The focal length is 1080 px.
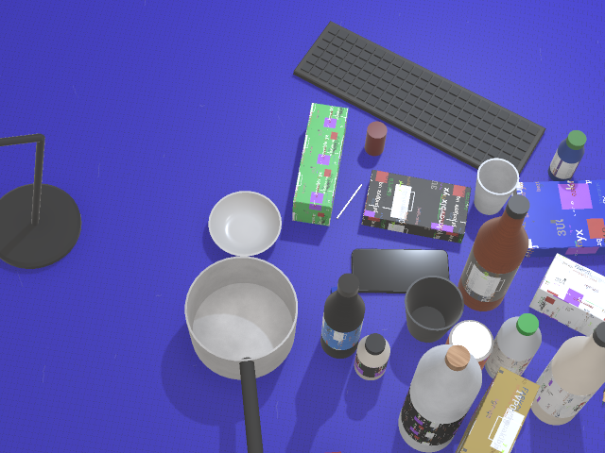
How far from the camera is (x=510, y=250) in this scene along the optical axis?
154.9cm

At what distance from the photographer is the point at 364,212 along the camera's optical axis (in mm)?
1767

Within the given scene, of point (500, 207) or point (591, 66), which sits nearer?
point (500, 207)

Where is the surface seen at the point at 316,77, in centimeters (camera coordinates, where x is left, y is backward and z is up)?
(-2.4, -190.7, 26.3)

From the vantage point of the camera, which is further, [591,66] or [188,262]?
[591,66]

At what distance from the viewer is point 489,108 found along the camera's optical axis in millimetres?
1887

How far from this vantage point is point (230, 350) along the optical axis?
1.688m

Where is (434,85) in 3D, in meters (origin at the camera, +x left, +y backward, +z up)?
(-0.232, -1.905, 0.249)

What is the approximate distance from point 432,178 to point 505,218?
1.136 ft

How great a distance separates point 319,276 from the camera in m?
1.752

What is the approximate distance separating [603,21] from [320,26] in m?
0.523

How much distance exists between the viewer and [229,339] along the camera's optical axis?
1.697 metres

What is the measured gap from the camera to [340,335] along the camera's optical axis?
1599mm

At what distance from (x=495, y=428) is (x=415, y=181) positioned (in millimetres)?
509

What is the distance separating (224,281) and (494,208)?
0.460 m

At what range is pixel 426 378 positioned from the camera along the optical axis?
4.654 feet

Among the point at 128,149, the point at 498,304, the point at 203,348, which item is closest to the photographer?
the point at 203,348
